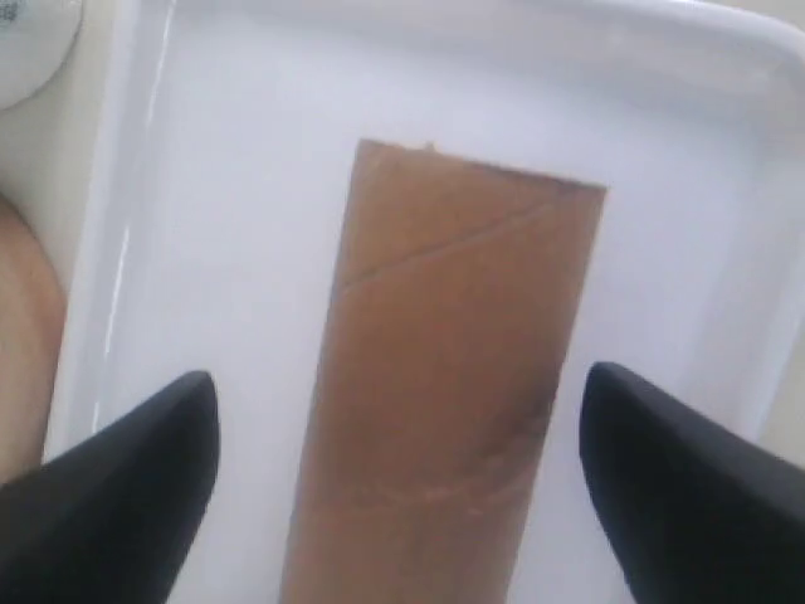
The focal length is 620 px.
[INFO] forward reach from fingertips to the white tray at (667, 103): 6.4 centimeters
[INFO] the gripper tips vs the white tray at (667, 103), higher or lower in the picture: Lower
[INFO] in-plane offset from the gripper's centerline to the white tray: Right 6.7 centimeters and up 5.7 centimeters
